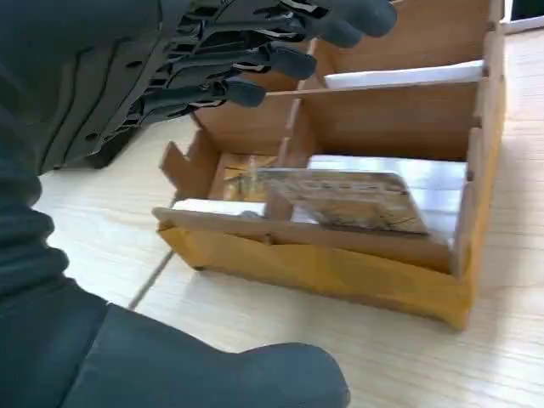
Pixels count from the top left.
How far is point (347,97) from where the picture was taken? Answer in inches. Roughly 8.0 in from the viewpoint.
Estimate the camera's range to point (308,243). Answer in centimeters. I'd say 19.4 cm.
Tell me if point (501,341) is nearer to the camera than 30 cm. Yes.
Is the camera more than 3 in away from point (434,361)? Yes.
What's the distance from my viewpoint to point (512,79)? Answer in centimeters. 30.9 cm.
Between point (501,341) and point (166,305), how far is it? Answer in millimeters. 227 mm or so.
